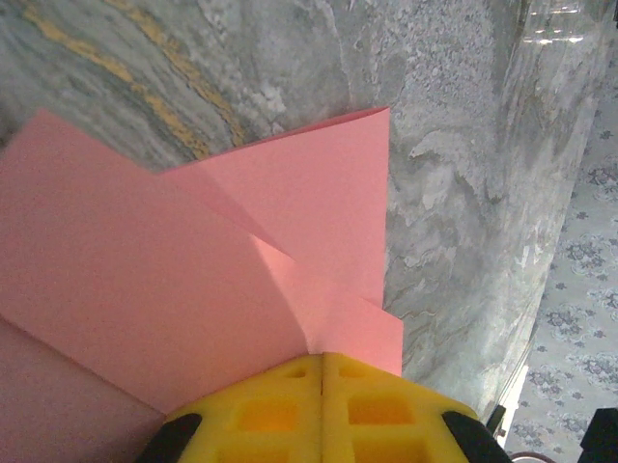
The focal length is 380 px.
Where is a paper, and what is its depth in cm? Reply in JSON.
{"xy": [149, 288], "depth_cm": 5.4}
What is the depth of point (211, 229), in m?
0.060
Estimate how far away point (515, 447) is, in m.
0.689
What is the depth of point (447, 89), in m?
0.116
